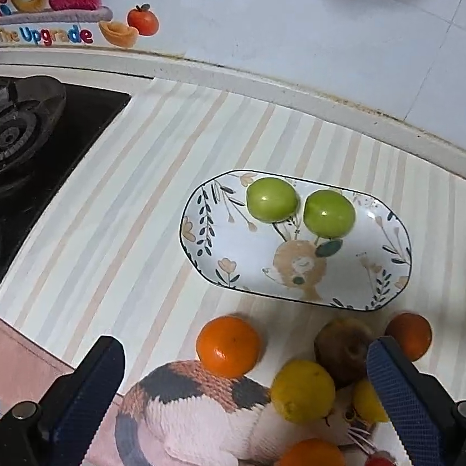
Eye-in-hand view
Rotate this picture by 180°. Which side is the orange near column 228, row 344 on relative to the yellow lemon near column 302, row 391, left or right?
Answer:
right
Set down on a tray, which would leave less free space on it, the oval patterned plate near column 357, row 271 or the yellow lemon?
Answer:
the oval patterned plate
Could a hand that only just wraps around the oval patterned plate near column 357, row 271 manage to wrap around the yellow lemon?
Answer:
yes
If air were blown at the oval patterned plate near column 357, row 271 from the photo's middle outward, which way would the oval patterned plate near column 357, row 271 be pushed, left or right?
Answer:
right
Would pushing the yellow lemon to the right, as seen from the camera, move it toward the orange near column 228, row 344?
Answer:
no
